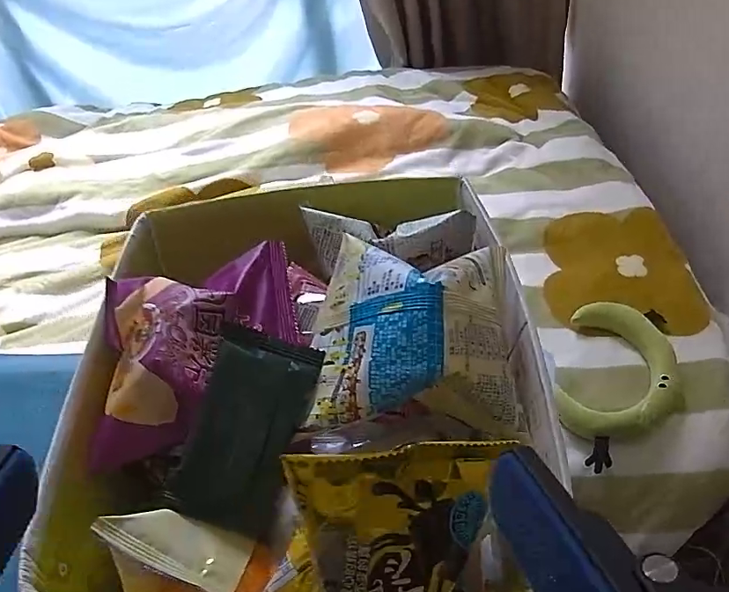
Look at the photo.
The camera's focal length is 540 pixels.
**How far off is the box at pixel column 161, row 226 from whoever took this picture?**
Somewhere near 14.9 inches.

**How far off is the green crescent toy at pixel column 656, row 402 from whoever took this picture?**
Somewhere near 21.0 inches.

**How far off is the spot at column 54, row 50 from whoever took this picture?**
Somewhere near 50.5 inches.

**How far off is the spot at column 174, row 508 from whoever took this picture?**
Somewhere near 8.6 inches.

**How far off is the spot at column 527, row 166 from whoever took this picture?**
Somewhere near 34.8 inches.

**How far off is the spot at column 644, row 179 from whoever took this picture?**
Somewhere near 39.0 inches.

